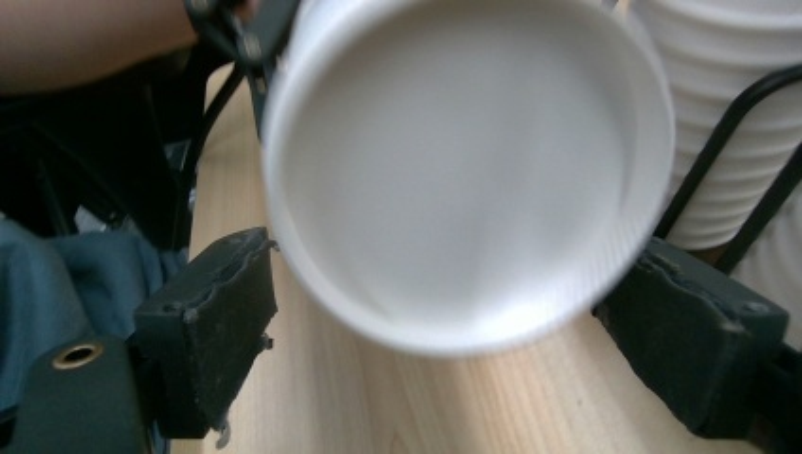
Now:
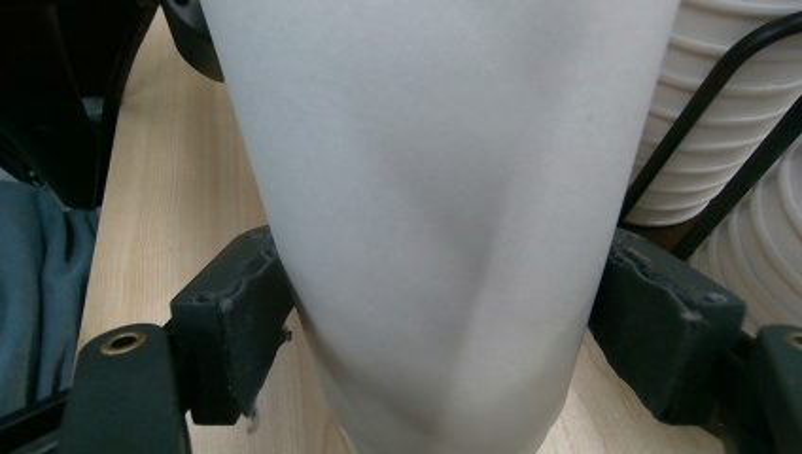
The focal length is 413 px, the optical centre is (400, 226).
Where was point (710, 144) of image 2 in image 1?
[734, 175]
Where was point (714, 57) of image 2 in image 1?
[723, 105]
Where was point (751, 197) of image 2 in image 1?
[774, 226]
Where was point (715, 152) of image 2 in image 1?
[741, 181]
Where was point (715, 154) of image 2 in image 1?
[741, 183]
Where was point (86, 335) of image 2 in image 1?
hidden
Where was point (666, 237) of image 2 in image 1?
[705, 259]
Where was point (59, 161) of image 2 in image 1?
[148, 210]
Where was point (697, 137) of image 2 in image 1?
[721, 169]
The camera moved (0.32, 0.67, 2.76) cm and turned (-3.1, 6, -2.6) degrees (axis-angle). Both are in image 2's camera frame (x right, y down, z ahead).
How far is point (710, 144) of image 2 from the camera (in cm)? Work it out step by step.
Match in image 1: (734, 175)
Lens distortion: small
With the camera's turn undone = (734, 175) rotated by (3.1, -6, 2.6) degrees = (672, 170)
Shift in x = 672 - 710 = -38 px
Pixels from centre = 672 - 400 = 272 px
Depth = (focal length * move right - pixels from centre * move ahead) / shift = (413 * 0.32 - 272 * 2.76) / (-38) = (132.16 - 750.72) / (-38) = -618.56 / (-38) = 16.3 cm
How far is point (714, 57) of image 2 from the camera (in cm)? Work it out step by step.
Match in image 1: (723, 105)
Lens distortion: small
With the camera's turn undone = (723, 105) rotated by (3.1, -6, 2.6) degrees = (668, 103)
Shift in x = 668 - 714 = -46 px
Pixels from centre = 668 - 400 = 268 px
Depth = (focal length * move right - pixels from centre * move ahead) / shift = (413 * 0.32 - 268 * 2.76) / (-46) = (132.16 - 739.68) / (-46) = -607.52 / (-46) = 13.2 cm
